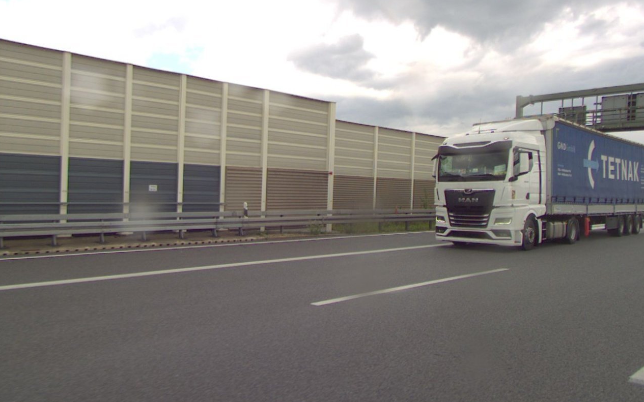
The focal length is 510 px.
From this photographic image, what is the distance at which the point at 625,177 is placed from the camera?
2248 centimetres

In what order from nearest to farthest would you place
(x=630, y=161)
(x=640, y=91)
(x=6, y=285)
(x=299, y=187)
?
(x=6, y=285)
(x=299, y=187)
(x=630, y=161)
(x=640, y=91)

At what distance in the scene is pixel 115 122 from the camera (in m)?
15.4

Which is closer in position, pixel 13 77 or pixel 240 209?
pixel 13 77

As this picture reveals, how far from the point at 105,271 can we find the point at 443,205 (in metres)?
10.9

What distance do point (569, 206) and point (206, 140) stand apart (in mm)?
12526

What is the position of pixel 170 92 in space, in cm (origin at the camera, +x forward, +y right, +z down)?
(1674, -519, -356)

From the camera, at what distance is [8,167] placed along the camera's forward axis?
13.1 m

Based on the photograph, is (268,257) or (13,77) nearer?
(268,257)

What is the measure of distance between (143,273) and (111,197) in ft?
24.5

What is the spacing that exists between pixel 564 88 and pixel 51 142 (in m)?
35.3

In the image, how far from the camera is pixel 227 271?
31.8 ft

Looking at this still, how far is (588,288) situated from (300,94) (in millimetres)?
14805

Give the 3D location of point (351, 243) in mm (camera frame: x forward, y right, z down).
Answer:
(15951, 866, 1270)

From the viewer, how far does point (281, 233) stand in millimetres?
18614

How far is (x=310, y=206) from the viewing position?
71.4 ft

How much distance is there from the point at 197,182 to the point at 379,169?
16.0 m

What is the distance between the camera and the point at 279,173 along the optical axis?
20356 millimetres

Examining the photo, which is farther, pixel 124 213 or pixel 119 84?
pixel 119 84

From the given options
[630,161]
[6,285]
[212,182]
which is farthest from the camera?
[630,161]

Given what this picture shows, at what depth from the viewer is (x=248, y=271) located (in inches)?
379

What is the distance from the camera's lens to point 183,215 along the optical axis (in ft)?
52.5

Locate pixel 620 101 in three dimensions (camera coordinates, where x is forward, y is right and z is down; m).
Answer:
(36.05, 19.53, -6.33)
